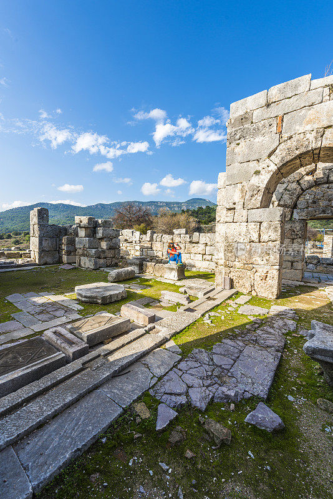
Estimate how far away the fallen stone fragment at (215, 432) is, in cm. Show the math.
Edges: (209, 418), (228, 444)
Actual size ≈ 26.6 cm
Apparent size = √((228 − 209)² + (444 − 418)²) = 32 px
Focal length ≈ 210 px
Distance = focal length × actual size ÷ apparent size = 210 × 26.6 ÷ 32 = 174.6 cm
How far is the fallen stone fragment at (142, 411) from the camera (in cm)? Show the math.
Edges: (136, 402), (146, 419)
Actual size ≈ 18.0 cm
Apparent size = √((146 − 136)² + (419 − 402)²) = 20 px
Distance = focal length × actual size ÷ apparent size = 210 × 18.0 ÷ 20 = 189.0 cm
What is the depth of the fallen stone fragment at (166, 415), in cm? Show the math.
Edges: (162, 403), (162, 430)
Actual size ≈ 24.7 cm
Apparent size = 430 − 403 = 27 px
Distance = focal length × actual size ÷ apparent size = 210 × 24.7 ÷ 27 = 192.1 cm
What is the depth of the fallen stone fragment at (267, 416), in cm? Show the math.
Edges: (257, 405), (283, 428)
Actual size ≈ 30.8 cm
Apparent size = √((283 − 257)² + (428 − 405)²) = 35 px
Distance = focal length × actual size ÷ apparent size = 210 × 30.8 ÷ 35 = 184.8 cm
